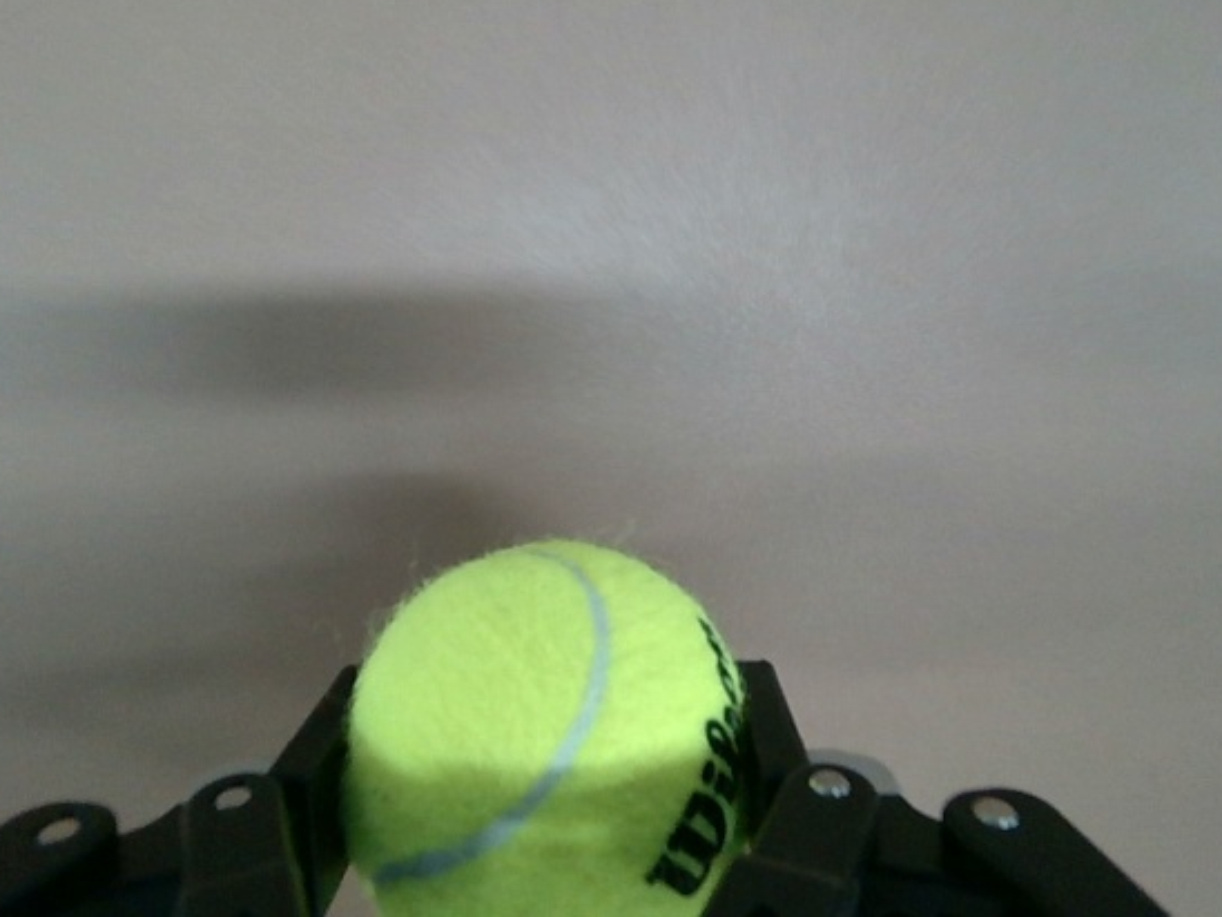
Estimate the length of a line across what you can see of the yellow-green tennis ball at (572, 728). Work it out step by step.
Physical span ~ 5.9 cm
Edge pixels: (348, 728), (741, 728)
Apparent span = 741 - 348 = 393 px
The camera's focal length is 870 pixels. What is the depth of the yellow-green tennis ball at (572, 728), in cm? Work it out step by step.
Depth = focal length * physical span / apparent span = 870 * 5.9 / 393 = 13.1 cm
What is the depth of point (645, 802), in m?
0.12
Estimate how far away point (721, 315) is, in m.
0.24
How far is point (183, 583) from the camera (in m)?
0.23
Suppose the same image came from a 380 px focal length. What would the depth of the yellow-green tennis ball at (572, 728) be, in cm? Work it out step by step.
Depth = focal length * physical span / apparent span = 380 * 5.9 / 393 = 5.7 cm
